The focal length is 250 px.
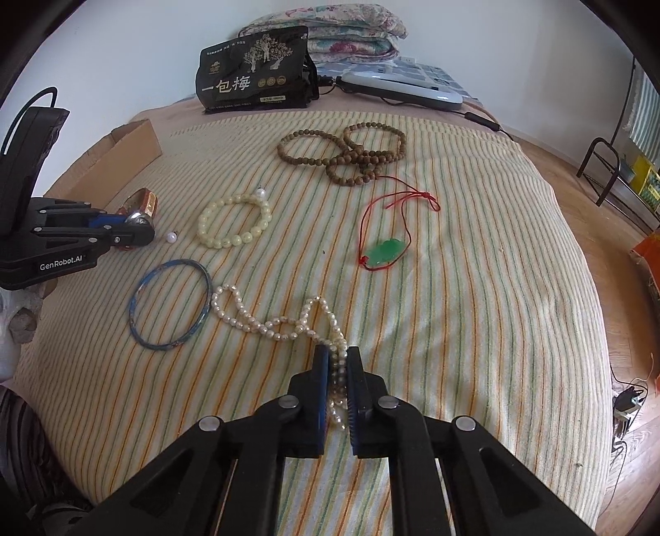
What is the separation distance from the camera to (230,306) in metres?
0.143

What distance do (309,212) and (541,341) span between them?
0.187 metres

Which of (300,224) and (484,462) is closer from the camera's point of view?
(484,462)

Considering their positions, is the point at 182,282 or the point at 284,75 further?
the point at 284,75

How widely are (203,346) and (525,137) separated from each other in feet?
6.573

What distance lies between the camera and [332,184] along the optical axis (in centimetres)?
20.1

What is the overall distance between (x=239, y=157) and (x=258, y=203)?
9.7 cm

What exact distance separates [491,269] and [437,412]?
10.6cm

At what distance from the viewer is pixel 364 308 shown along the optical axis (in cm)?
14.0

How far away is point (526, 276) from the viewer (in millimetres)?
151

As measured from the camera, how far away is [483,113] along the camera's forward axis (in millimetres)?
387

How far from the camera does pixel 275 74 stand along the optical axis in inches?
11.68

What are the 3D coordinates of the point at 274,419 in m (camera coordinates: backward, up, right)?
(-0.069, -0.041, -0.018)

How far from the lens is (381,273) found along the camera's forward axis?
0.152 metres

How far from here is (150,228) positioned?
0.168 m

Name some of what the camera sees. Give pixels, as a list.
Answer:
- blue bangle [169,305]
- white pearl necklace [263,329]
- cream bead bracelet [234,222]
- red cord [385,249]

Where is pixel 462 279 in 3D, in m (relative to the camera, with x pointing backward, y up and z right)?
(-0.147, 0.004, 0.084)

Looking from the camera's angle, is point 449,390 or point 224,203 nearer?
point 449,390
